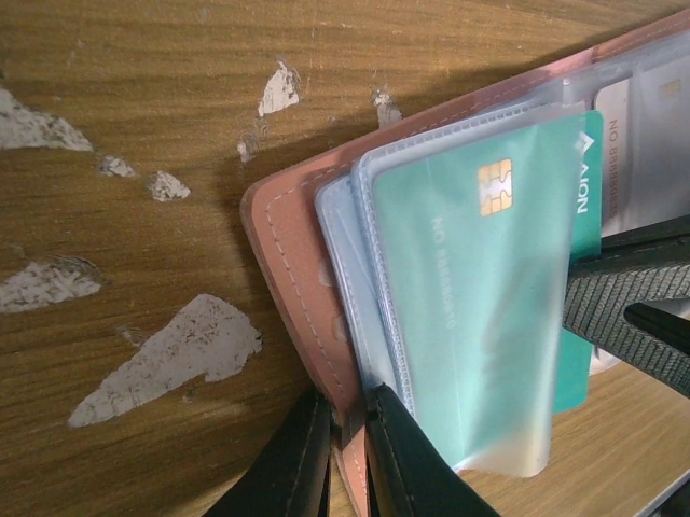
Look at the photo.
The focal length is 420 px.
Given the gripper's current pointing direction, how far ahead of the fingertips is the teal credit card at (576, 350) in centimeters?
Roughly 2.3 cm
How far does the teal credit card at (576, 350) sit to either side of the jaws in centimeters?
6.4 cm to the right
